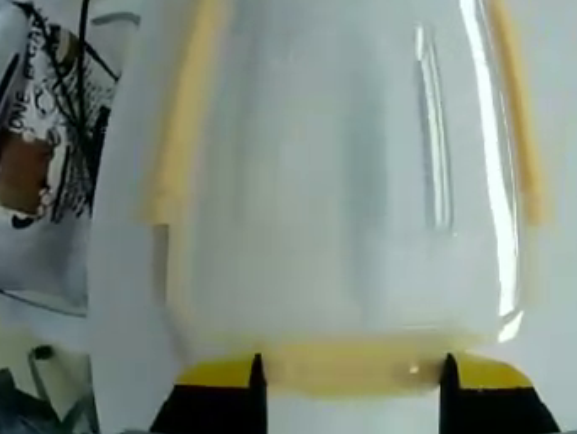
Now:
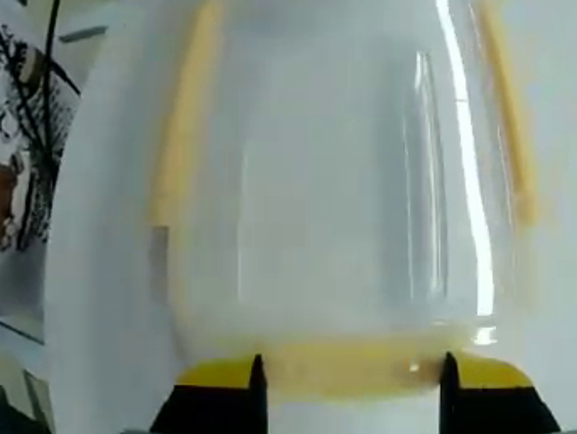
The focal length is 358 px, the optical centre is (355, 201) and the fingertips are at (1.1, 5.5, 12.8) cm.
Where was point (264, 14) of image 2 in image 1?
[268, 3]
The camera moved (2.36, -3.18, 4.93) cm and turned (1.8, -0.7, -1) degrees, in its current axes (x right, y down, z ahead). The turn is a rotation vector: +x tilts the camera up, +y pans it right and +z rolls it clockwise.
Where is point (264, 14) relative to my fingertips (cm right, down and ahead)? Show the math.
Same point in image 1: (268, 3)
Lens distortion: too large to triangulate
Depth: about 23.8 cm
Right of the camera: about -6.9 cm
Down from the camera: about -14.2 cm
Offset = (right, down, depth) - fingertips = (-6.9, -14.2, 23.8) - (1.1, 5.5, 12.8) = (-8.0, -19.7, 11.0) cm
Between the fingers? no
